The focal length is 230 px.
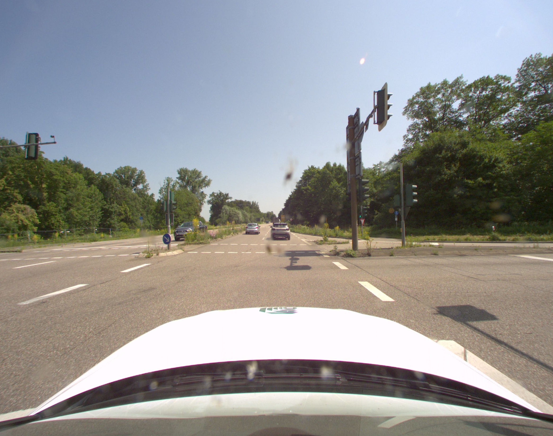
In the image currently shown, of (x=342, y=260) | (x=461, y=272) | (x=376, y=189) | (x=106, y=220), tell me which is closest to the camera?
(x=461, y=272)

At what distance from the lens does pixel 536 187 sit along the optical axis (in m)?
22.0

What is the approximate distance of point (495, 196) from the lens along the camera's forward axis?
70.2 ft

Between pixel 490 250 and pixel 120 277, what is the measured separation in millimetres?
14708

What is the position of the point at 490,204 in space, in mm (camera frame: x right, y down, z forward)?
(19827, -1221, 21386)

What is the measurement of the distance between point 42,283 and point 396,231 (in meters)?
27.6

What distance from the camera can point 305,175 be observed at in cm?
5609

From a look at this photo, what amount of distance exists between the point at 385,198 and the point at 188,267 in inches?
1425

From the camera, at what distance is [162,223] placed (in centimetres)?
6457

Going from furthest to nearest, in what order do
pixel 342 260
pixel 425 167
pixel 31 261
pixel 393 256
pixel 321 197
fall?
pixel 321 197
pixel 425 167
pixel 31 261
pixel 393 256
pixel 342 260

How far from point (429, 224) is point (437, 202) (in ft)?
8.05

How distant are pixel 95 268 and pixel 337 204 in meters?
34.5

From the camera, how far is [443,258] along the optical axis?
9557 mm

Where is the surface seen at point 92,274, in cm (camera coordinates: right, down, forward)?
(-580, 177, 716)

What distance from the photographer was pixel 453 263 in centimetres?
815

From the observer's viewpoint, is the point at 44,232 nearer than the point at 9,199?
Yes

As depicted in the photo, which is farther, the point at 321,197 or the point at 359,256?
the point at 321,197

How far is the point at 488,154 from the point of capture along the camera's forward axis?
75.7ft

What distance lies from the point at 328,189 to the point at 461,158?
57.7ft

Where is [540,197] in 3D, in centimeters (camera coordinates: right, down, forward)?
(2386, -178, 2095)

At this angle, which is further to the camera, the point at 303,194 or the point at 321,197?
the point at 303,194

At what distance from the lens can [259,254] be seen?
11472mm

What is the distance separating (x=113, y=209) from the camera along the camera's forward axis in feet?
240
